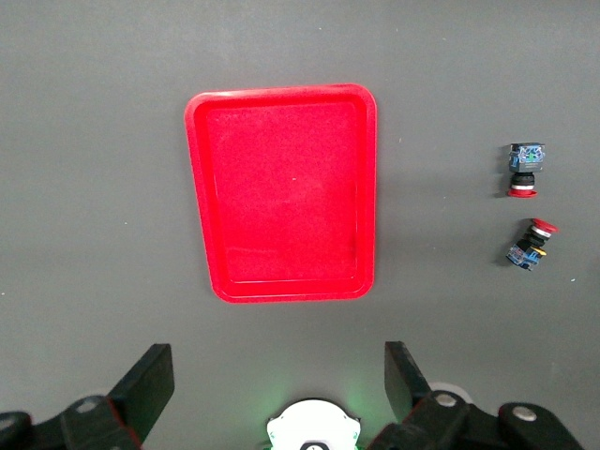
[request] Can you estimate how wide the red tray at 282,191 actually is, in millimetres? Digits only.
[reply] 270
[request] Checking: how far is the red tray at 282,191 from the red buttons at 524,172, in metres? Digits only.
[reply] 0.361
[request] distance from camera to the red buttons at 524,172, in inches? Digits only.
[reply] 21.0
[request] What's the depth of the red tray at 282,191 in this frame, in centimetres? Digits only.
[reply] 56.3
